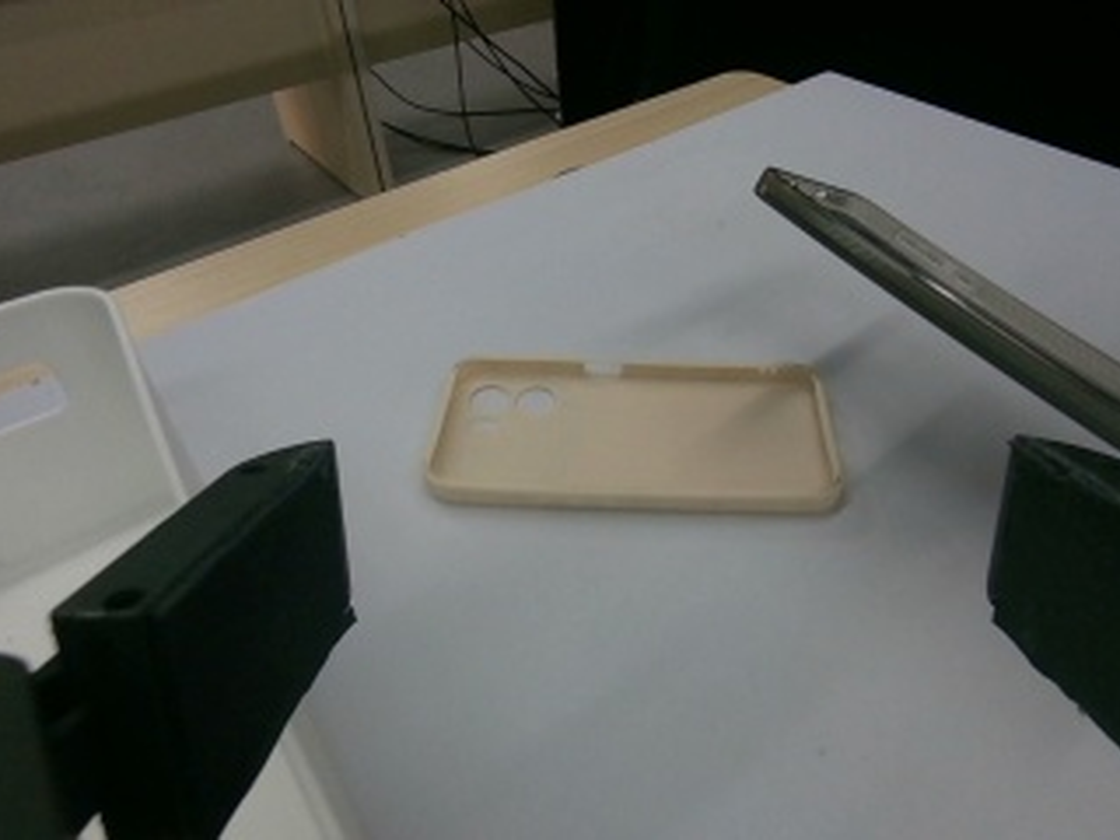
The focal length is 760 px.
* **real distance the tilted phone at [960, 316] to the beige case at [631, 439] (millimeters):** 141
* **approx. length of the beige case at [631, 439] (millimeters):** 171
